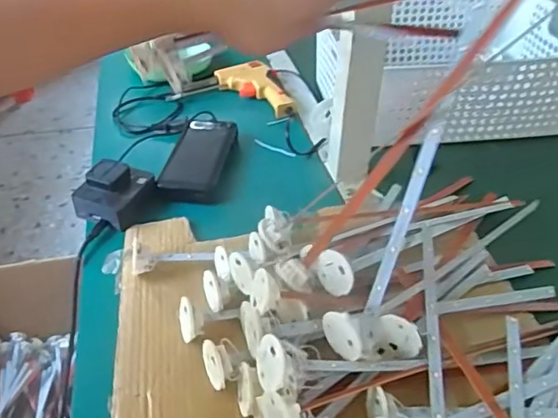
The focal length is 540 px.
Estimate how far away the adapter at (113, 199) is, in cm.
62.2
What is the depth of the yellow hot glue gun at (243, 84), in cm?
84.2
